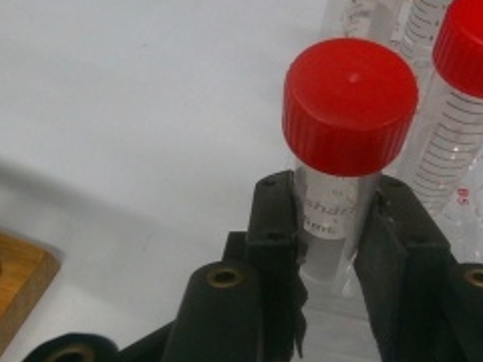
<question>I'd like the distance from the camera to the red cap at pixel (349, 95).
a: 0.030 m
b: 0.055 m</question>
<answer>b</answer>
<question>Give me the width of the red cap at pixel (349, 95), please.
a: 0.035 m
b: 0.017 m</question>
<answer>b</answer>
